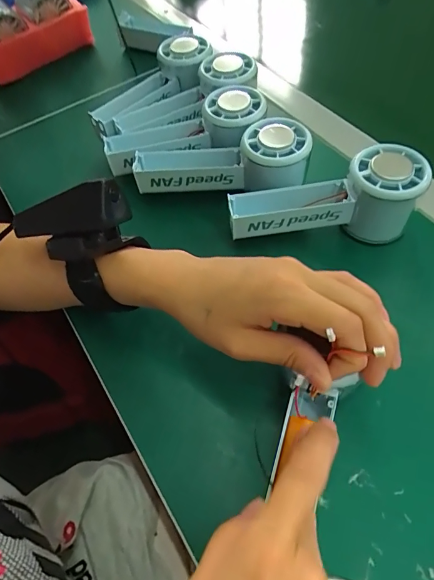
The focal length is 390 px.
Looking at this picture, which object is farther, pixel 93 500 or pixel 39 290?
pixel 93 500

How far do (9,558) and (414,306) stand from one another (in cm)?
30.7

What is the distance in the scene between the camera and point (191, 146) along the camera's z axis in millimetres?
357

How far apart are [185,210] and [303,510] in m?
0.265

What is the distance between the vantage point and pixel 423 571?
0.211 m

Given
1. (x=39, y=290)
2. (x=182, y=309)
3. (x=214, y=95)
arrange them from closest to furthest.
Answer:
(x=182, y=309) < (x=39, y=290) < (x=214, y=95)

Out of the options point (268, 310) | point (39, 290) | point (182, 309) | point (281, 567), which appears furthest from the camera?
point (39, 290)

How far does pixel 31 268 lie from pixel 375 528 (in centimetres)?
27.2

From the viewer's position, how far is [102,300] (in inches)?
10.36

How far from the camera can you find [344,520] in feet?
0.745

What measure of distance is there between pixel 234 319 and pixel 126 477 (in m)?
0.268

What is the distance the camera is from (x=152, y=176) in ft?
1.132

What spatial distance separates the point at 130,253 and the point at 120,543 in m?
0.267

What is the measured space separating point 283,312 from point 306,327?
0.014 meters

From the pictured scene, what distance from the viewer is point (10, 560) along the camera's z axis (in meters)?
0.198

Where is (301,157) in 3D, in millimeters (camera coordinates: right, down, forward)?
(67, -106, 315)

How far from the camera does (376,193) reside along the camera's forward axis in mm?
287

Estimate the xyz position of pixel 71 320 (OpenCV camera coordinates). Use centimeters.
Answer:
(-11.5, 2.4, 31.2)

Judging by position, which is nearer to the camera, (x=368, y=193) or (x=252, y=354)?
(x=252, y=354)

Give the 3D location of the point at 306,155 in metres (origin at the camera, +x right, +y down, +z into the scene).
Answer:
(0.072, -0.108, 0.315)

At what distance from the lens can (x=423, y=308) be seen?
0.992ft

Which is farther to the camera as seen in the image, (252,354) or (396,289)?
(396,289)

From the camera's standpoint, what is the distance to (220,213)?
0.355 metres
